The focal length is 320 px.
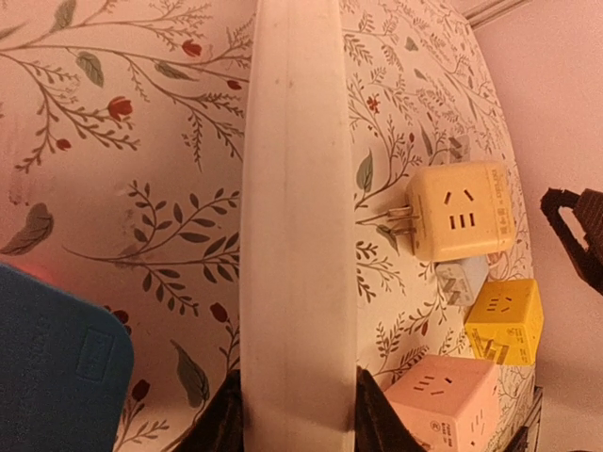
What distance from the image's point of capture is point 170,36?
0.462 ft

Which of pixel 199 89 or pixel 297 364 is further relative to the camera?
pixel 199 89

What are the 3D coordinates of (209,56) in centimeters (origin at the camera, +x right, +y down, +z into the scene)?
(-4.8, -8.9, 15.3)

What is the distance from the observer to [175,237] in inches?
5.12

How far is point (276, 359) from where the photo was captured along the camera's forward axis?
71 mm

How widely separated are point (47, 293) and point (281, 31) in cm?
9.9

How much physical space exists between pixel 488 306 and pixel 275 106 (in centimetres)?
26.5

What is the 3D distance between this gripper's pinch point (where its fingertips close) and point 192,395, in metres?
0.06

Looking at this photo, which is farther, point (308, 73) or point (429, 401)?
point (429, 401)

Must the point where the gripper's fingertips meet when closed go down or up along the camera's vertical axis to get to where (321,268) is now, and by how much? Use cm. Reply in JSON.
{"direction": "up", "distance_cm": 4.1}

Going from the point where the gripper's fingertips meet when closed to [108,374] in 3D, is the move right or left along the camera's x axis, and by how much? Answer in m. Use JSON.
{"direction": "left", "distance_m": 0.052}

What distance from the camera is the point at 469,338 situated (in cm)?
25.3

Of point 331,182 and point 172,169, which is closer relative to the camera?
point 331,182

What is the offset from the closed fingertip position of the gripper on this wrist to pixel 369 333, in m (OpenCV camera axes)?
(0.043, 0.017, 0.091)

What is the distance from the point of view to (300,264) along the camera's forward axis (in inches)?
2.93

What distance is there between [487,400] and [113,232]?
0.727ft

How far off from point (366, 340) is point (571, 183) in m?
0.47

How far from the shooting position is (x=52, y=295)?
0.06 meters

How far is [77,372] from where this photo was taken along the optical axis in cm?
6.4

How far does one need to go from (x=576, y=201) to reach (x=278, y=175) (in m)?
0.23

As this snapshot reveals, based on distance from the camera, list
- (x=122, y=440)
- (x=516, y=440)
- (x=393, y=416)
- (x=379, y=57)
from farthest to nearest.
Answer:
(x=516, y=440) → (x=379, y=57) → (x=122, y=440) → (x=393, y=416)

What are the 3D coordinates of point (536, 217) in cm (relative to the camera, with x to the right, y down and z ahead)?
(40.2, -0.6, 44.1)

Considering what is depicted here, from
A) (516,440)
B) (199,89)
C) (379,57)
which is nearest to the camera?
(199,89)

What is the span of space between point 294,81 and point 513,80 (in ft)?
1.94

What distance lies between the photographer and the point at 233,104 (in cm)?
15.7

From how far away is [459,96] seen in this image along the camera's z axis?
335 mm

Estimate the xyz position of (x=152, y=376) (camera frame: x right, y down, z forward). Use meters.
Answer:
(-0.060, 0.064, 0.113)
